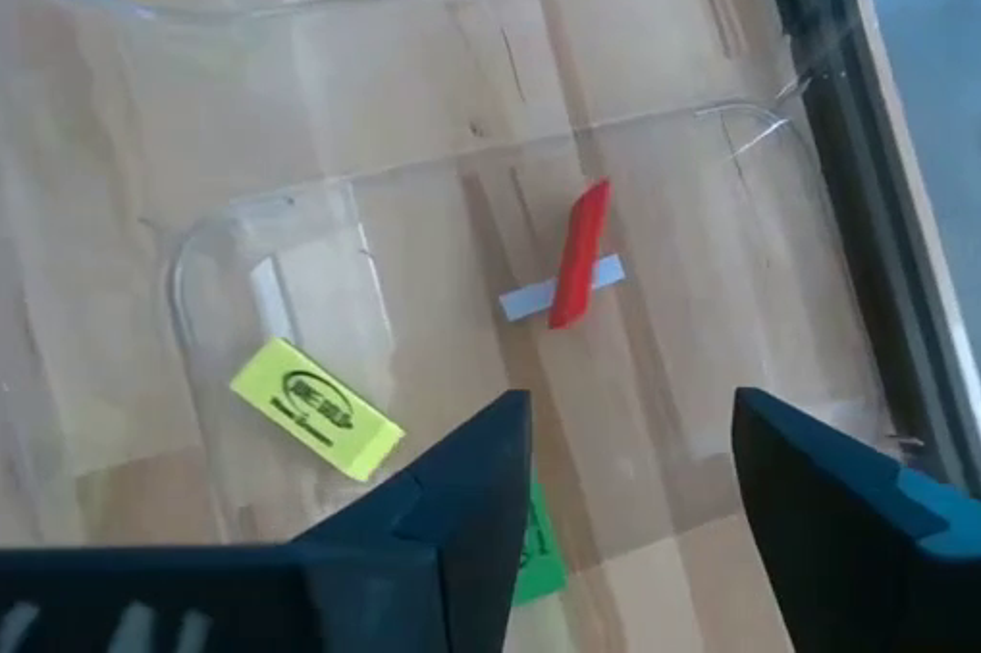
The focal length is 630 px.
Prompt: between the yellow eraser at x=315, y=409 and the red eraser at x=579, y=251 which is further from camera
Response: red eraser

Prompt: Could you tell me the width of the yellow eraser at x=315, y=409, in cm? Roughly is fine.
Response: 2

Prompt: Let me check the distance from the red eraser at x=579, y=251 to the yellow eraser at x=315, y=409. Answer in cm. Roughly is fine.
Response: 10

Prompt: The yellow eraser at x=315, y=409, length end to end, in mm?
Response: 51

